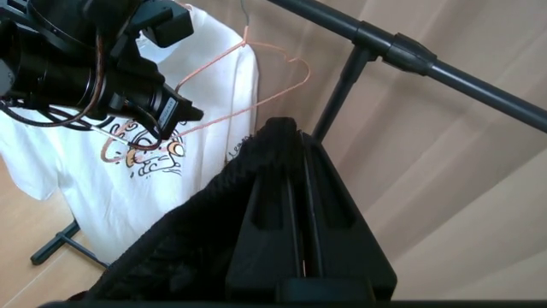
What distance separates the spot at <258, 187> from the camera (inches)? The camera is 3.8 in from the spot at <258, 187>.
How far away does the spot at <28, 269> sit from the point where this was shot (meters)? I'd say 1.079 m.
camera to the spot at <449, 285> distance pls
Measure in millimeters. Roughly 797 mm from the viewpoint.
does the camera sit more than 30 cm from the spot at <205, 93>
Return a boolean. true
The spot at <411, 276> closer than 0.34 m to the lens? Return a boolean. false
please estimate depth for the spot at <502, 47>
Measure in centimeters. Around 42.8 cm.
